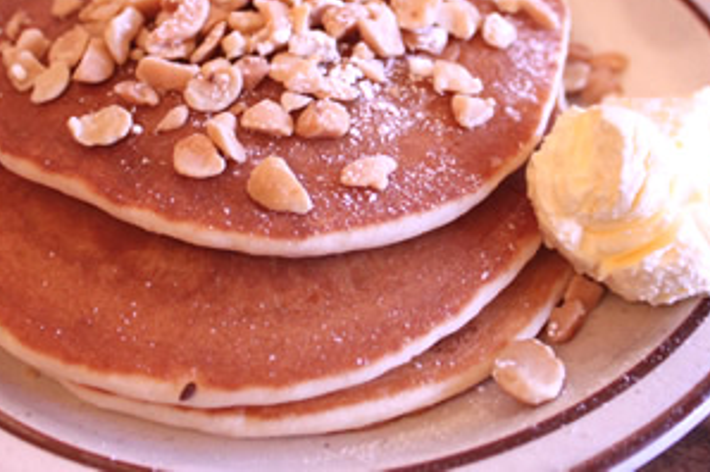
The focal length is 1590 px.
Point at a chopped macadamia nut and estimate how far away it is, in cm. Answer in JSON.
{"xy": [530, 370], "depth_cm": 36.2}
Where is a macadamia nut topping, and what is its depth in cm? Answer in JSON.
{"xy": [275, 20], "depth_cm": 40.5}
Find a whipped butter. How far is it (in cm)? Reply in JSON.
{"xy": [649, 194], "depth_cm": 37.0}
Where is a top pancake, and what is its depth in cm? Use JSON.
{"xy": [318, 163], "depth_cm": 38.0}
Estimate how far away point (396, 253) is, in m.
0.380
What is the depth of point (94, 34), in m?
0.416
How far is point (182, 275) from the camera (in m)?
0.374
